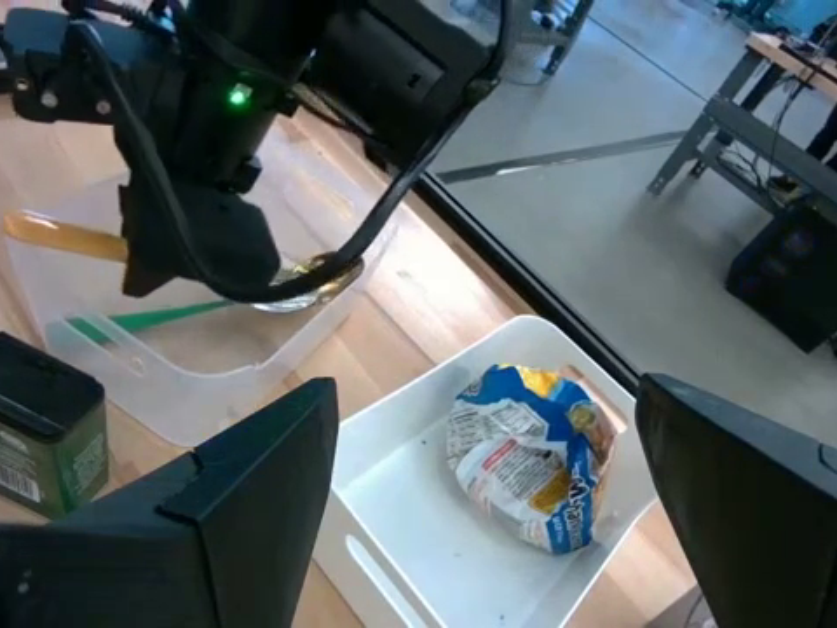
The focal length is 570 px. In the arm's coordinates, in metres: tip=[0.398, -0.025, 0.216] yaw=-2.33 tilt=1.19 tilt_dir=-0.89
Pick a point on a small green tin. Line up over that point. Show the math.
Small green tin: at (4, 419)
Spot straight below the gripper: below the image
Offset right in the image ≈ -0.147 m
Offset up in the image ≈ 0.063 m
Image right, in the arm's axes = (cos(yaw), sin(yaw)) = (cos(-2.33), sin(-2.33)) = (-0.688, -0.725)
Image up, in the arm's axes = (-sin(yaw), cos(yaw)) = (0.725, -0.688)
Move = offset right · image right + offset up · image up = -0.147 · (-0.688, -0.725) + 0.063 · (0.725, -0.688) = (0.147, 0.063) m
Target = tip + move = (0.398, -0.025) + (0.147, 0.063) = (0.545, 0.038) m
Length of the move = √(0.147² + 0.063²) = 0.160 m
Lined up before the move (within 0.02 m)? 0.160 ≥ 0.02, so no
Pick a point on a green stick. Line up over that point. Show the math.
Green stick: at (152, 321)
Spot straight below the gripper: below the image
Offset right in the image ≈ -0.141 m
Offset up in the image ≈ 0.192 m
Image right, in the arm's axes = (cos(yaw), sin(yaw)) = (cos(-2.33), sin(-2.33)) = (-0.688, -0.725)
Image up, in the arm's axes = (-sin(yaw), cos(yaw)) = (0.725, -0.688)
Move = offset right · image right + offset up · image up = -0.141 · (-0.688, -0.725) + 0.192 · (0.725, -0.688) = (0.236, -0.030) m
Target = tip + move = (0.398, -0.025) + (0.236, -0.030) = (0.634, -0.055) m
Length of the move = √(0.236² + (-0.030)²) = 0.238 m
Lined up before the move (within 0.02 m)? 0.238 ≥ 0.02, so no
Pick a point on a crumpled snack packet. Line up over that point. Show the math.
Crumpled snack packet: at (527, 456)
Spot straight below the gripper: below the image
Offset right in the image ≈ 0.088 m
Offset up in the image ≈ 0.105 m
Image right, in the arm's axes = (cos(yaw), sin(yaw)) = (cos(-2.33), sin(-2.33)) = (-0.688, -0.725)
Image up, in the arm's axes = (-sin(yaw), cos(yaw)) = (0.725, -0.688)
Move = offset right · image right + offset up · image up = 0.088 · (-0.688, -0.725) + 0.105 · (0.725, -0.688) = (0.016, -0.136) m
Target = tip + move = (0.398, -0.025) + (0.016, -0.136) = (0.414, -0.161) m
Length of the move = √(0.016² + (-0.136)²) = 0.137 m
Lined up before the move (within 0.02 m)? 0.137 ≥ 0.02, so no
